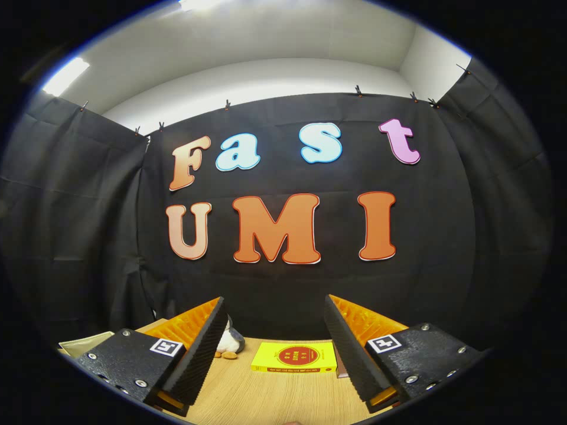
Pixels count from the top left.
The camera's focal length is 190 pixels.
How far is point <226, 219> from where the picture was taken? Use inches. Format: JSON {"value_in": 33.9}
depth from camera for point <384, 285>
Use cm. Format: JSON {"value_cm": 67.6}
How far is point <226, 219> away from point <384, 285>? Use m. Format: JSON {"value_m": 0.779}
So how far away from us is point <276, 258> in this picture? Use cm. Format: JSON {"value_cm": 78.6}
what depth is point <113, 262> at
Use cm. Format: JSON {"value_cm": 75.4}
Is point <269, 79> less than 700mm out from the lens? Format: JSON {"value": false}
